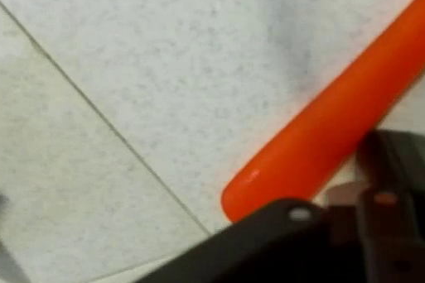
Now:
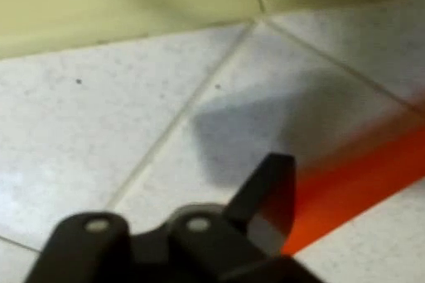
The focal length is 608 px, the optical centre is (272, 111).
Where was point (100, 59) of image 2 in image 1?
out of view
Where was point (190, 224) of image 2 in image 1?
on the gripper
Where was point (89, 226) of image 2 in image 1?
on the gripper
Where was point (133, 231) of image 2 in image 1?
on the gripper
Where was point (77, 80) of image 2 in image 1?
out of view
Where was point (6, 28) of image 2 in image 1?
out of view
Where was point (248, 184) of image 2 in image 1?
on the gripper
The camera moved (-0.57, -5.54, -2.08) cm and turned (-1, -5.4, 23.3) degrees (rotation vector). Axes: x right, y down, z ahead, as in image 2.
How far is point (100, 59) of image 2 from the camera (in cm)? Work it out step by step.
Same point in image 1: out of view, so can't triangulate
Depth by eye ≈ 14.2 cm
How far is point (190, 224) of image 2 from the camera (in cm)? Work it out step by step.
Same point in image 1: it moves with the camera, so can't triangulate
Depth by eye ≈ 12.0 cm
